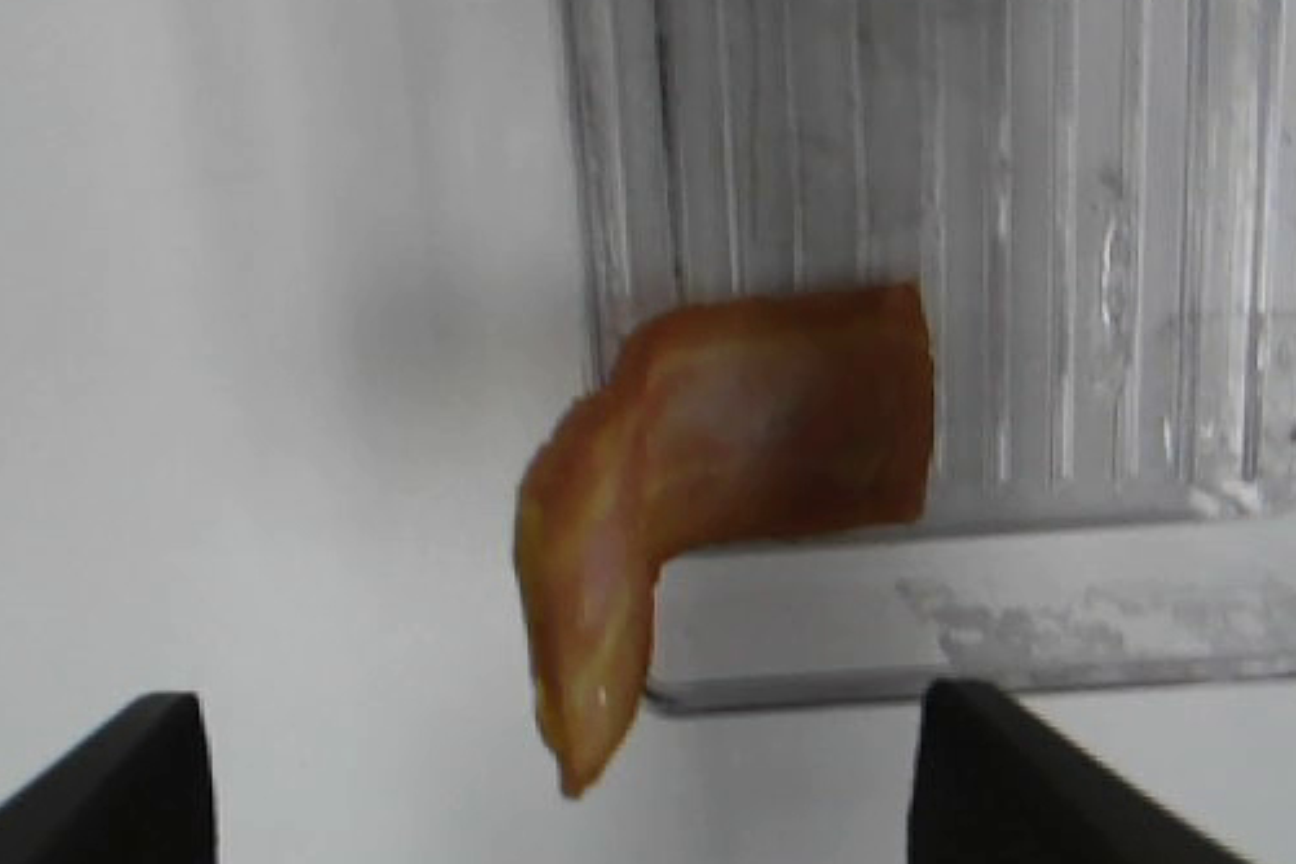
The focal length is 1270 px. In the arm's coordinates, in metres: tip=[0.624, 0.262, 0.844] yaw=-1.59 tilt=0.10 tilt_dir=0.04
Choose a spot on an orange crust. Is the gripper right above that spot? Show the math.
Orange crust: at (756, 420)
Going straight down, the gripper lands at: (556, 645)
Gap right in the picture ≈ 0.036 m
Gap up in the picture ≈ 0.008 m
Picture right, in the arm's axes = (cos(yaw), sin(yaw)) = (cos(-1.59), sin(-1.59)) = (-0.019, -1.000)
Picture up, in the arm's axes = (-sin(yaw), cos(yaw)) = (1.000, -0.019)
Move = gap right × picture right + gap up × picture up = 0.036 × (-0.019, -1.000) + 0.008 × (1.000, -0.019) = (0.007, -0.036) m
Target = tip + move = (0.624, 0.262) + (0.007, -0.036) = (0.631, 0.226) m
Length of the move = √(0.007² + (-0.036)²) = 0.037 m
Lined up (within 0.02 m)? 0.037 ≥ 0.02, so no
